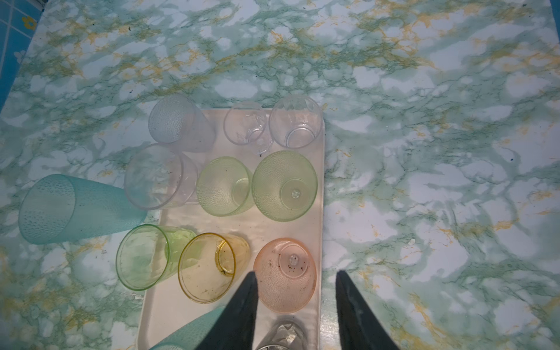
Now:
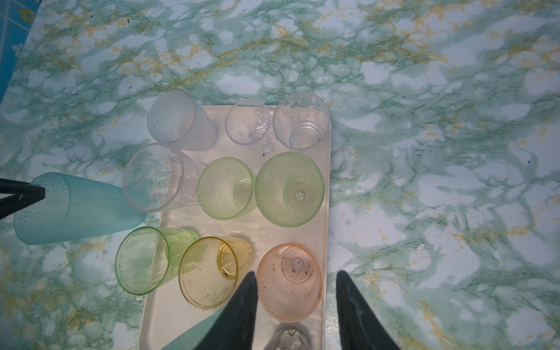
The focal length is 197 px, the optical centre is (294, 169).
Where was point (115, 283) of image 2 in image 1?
[114, 282]
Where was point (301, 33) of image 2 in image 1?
[296, 40]
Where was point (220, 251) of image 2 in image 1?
[219, 249]
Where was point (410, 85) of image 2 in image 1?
[399, 89]
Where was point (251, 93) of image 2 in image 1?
[248, 97]
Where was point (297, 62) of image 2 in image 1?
[292, 67]
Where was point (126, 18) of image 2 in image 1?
[127, 26]
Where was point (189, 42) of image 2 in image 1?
[188, 48]
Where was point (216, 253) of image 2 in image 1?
[214, 250]
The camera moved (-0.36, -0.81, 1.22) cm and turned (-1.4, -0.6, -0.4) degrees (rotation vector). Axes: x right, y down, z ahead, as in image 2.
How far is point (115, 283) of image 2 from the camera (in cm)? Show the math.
Match in image 1: (114, 282)
Lens distortion: small, but non-square pixels can throw off triangulation
Depth ≈ 32.2 cm
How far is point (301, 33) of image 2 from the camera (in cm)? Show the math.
Match in image 1: (296, 40)
Lens distortion: small, but non-square pixels can throw off triangulation
Depth ≈ 36.8 cm
